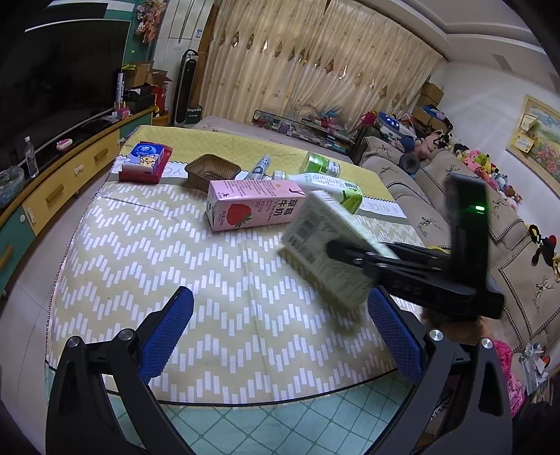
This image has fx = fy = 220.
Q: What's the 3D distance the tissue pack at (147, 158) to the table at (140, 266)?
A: 177 mm
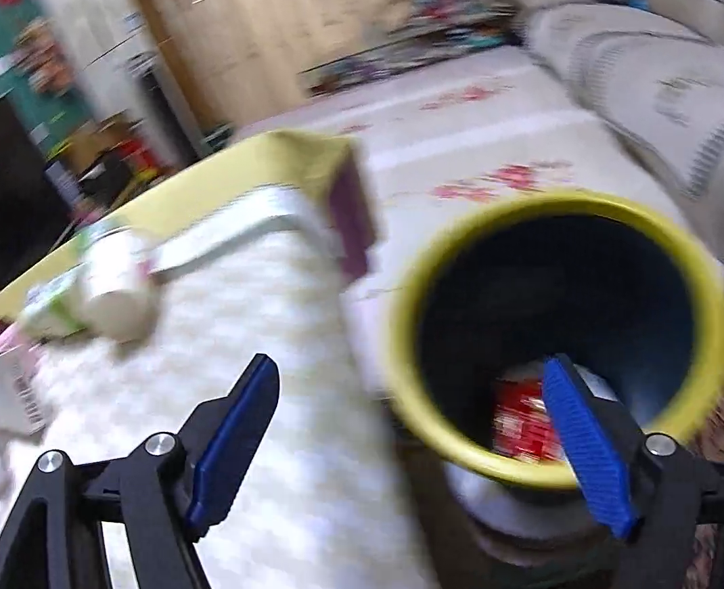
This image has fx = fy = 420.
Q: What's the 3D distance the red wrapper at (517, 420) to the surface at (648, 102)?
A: 862 mm
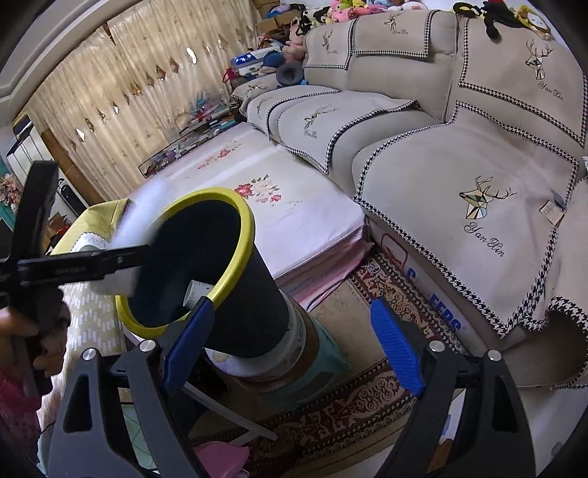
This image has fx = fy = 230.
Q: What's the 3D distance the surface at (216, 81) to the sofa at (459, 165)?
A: 2660 mm
